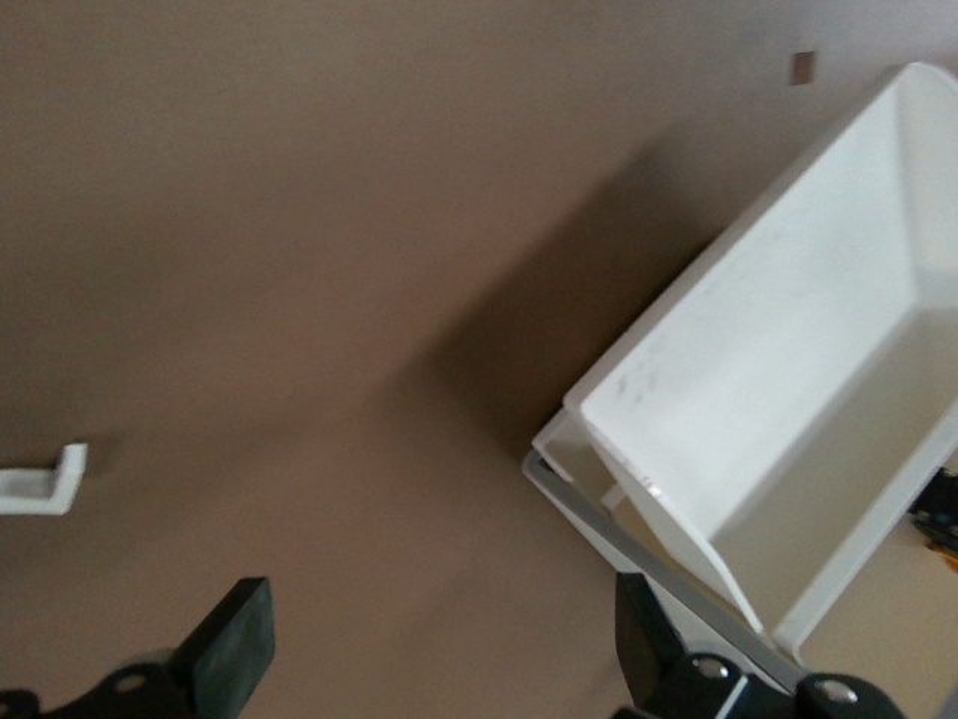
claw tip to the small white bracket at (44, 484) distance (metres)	0.232
